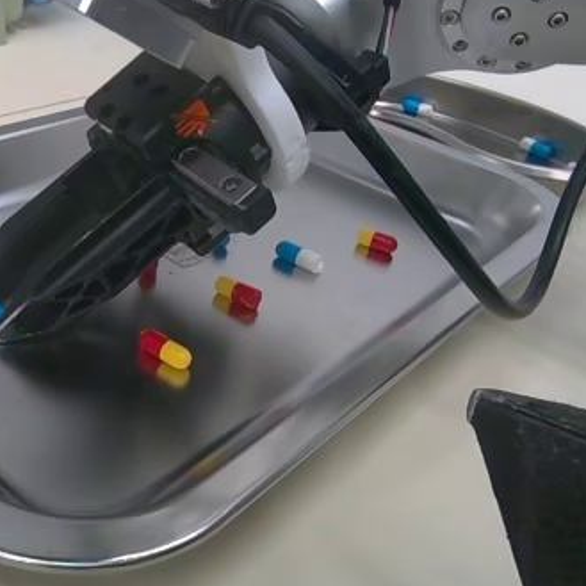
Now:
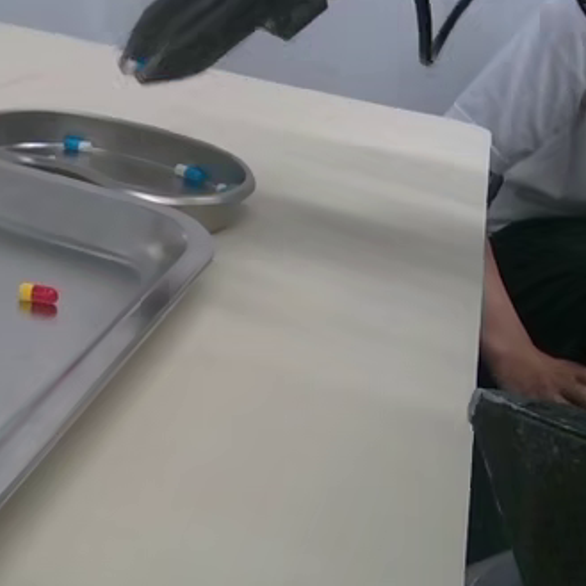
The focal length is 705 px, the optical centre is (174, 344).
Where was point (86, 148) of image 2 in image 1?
[426, 111]
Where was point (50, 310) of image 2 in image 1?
[386, 258]
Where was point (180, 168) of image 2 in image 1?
[527, 142]
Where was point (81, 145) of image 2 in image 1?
[421, 107]
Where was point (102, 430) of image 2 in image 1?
[436, 377]
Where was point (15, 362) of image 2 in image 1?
[353, 299]
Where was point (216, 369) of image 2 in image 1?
[558, 346]
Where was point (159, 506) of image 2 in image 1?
hidden
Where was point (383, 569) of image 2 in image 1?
out of view
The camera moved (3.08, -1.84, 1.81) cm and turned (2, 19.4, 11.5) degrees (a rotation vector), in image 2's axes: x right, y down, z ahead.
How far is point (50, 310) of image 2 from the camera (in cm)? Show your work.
In image 1: (386, 258)
Lens distortion: small
Corrected for the turn = (386, 258) rotated by (-2, -19.4, -11.5) degrees = (124, 270)
Disparity in x = 124 - 50 = 74 px
Pixels from centre = 124 - 174 = -50 px
Depth = (focal length × move right - pixels from centre × move ahead) / disparity = (705 × 3.08 - (-50) × 1.81) / 74 = (2171.4 - (-90.5)) / 74 = 2261.9 / 74 = 30.6 cm
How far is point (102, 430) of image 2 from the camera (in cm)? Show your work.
In image 1: (436, 377)
Lens distortion: small
Corrected for the turn = (436, 377) rotated by (-2, -19.4, -11.5) degrees = (191, 372)
Disparity in x = 191 - 102 = 89 px
Pixels from centre = 191 - 174 = 17 px
Depth = (focal length × move right - pixels from centre × move ahead) / disparity = (705 × 3.08 - 17 × 1.81) / 89 = (2171.4 - 30.77) / 89 = 2140.63 / 89 = 24.1 cm
